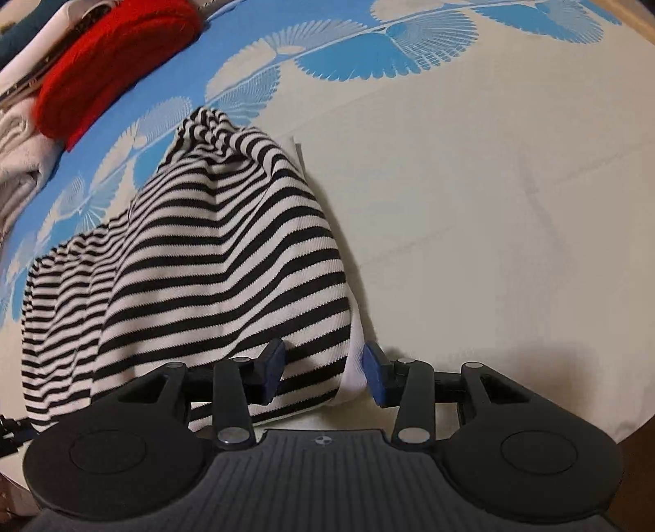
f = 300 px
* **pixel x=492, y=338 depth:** 0.16 metres
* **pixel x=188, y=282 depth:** 0.20 metres
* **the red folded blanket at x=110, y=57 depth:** 0.50 metres
